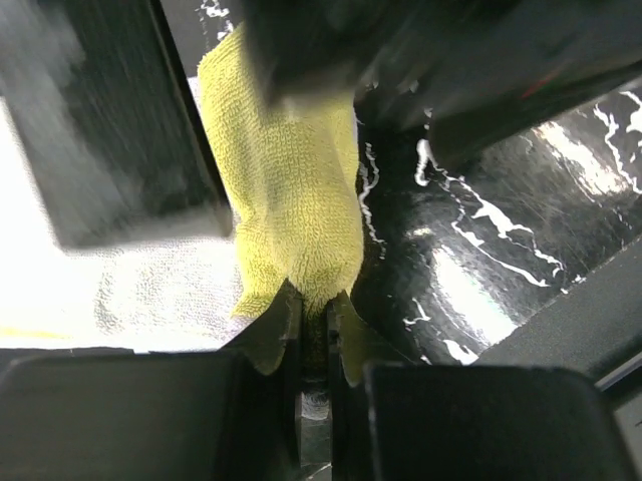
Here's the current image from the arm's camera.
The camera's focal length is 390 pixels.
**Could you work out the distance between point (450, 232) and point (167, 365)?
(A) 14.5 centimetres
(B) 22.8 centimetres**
A

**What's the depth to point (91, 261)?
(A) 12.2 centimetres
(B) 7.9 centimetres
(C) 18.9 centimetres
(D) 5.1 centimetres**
C

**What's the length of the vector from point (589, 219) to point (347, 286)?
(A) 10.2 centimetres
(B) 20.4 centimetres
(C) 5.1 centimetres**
A

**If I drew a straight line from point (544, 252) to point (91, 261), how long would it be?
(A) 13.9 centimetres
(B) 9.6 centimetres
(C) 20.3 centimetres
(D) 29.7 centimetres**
C

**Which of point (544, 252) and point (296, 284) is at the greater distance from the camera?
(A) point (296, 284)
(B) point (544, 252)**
B

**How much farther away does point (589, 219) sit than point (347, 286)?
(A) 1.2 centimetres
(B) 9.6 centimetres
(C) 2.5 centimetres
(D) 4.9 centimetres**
C

